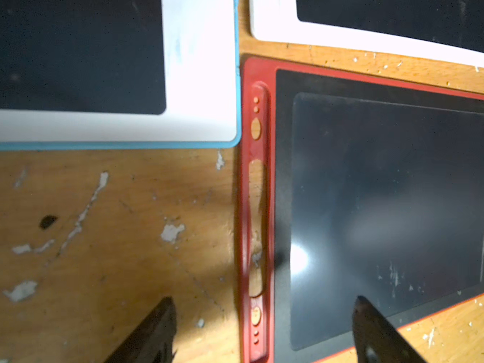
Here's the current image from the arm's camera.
Q: From the wrist cam's point of view, where is the white-framed tablet seen at (409, 4) relative to the gripper's aim, horizontally and vertically?
A: Right 8.5 centimeters, up 10.5 centimeters.
